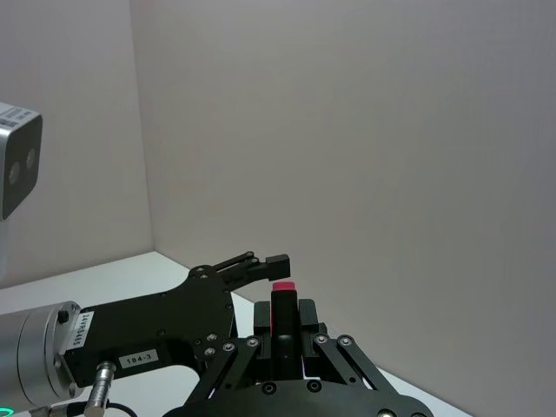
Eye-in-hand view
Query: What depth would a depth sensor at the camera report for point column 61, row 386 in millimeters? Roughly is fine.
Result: roughly 187 mm
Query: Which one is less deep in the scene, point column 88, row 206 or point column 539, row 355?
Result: point column 539, row 355
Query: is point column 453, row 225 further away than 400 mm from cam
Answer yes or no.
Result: no
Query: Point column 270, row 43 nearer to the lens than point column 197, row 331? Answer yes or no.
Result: no
